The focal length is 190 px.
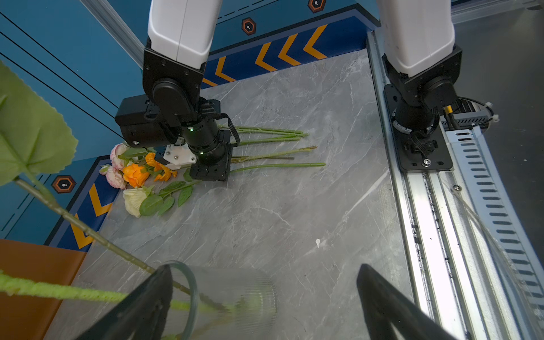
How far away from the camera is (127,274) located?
425 mm

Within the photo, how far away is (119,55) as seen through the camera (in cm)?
63.8

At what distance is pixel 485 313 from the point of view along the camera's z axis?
0.226 metres

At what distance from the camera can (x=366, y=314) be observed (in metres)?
0.089

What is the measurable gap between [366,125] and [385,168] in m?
0.098

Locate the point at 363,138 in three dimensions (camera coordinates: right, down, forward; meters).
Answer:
(0.197, -0.052, 0.383)

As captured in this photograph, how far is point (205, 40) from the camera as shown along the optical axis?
0.627 ft

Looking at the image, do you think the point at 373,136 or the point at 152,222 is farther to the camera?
the point at 152,222

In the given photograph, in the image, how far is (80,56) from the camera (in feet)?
1.765

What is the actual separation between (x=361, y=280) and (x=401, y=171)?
0.310 metres

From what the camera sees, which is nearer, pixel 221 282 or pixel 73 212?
pixel 221 282

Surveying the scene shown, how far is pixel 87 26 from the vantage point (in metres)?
0.557

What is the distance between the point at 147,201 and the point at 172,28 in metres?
0.416

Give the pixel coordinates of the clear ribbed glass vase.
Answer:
(235, 289)

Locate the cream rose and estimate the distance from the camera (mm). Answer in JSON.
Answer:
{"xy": [133, 199], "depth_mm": 484}

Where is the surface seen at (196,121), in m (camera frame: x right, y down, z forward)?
(-0.096, -0.058, 0.266)

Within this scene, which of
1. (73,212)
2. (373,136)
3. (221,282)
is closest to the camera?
(221,282)

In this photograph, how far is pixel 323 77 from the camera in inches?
19.93

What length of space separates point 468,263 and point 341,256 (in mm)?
156
